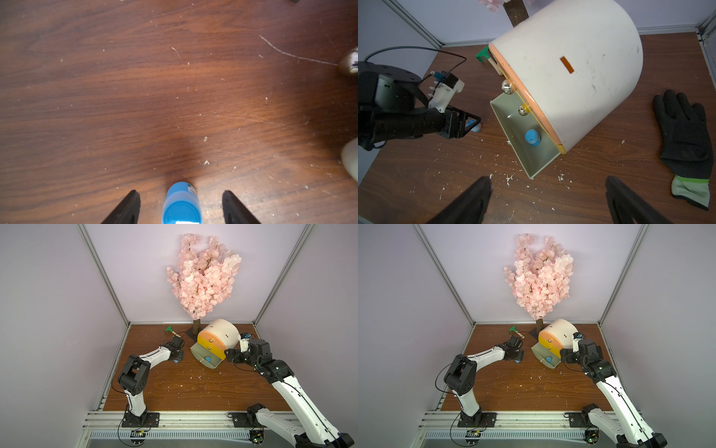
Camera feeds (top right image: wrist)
Q: Tell the distance of the fingers tips to the black glove seen at [683, 135].
A. 0.074 m
B. 0.221 m
C. 0.128 m
D. 0.382 m
A: D.
